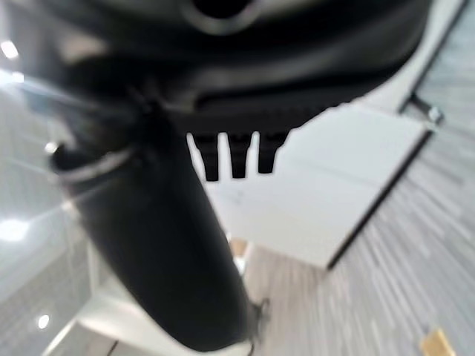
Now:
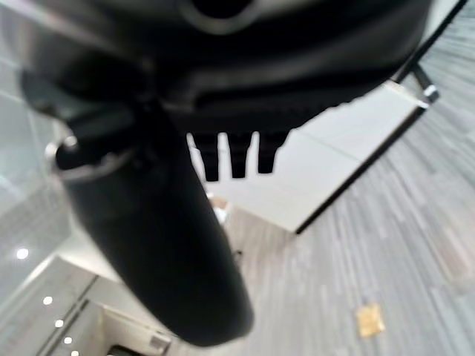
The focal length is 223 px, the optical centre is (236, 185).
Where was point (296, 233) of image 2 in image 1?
[328, 268]
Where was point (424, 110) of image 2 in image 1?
[434, 133]
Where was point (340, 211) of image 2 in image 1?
[371, 237]
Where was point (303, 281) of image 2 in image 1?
[348, 321]
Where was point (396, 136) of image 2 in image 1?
[412, 157]
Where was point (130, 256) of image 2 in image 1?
on the gripper
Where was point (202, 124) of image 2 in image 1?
on the gripper
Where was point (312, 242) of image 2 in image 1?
[347, 274]
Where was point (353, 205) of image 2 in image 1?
[385, 229]
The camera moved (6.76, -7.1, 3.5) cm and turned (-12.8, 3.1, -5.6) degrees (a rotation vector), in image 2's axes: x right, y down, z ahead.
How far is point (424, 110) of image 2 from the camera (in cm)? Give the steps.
In image 1: (434, 133)
Lens distortion: small
With the camera's turn undone = (434, 133) rotated by (12.8, -3.1, 5.6) degrees = (433, 101)
Parallax in x = 433 - 424 = 9 px, too small to triangulate
Depth by eye ≈ 97.4 cm
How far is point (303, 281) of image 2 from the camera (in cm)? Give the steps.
In image 1: (348, 321)
Lens distortion: small
With the camera's turn undone = (348, 321) rotated by (12.8, -3.1, 5.6) degrees = (313, 266)
Parallax in y = 266 - 281 = -15 px
Pixels from centre = 266 - 185 = 81 px
Depth = (focal length × move down - pixels from centre × move ahead) / parallax = (223 × (-7.1) - 81 × 3.5) / (-15) = (-1583.3 - 283.5) / (-15) = -1866.8 / (-15) = 124.5 cm
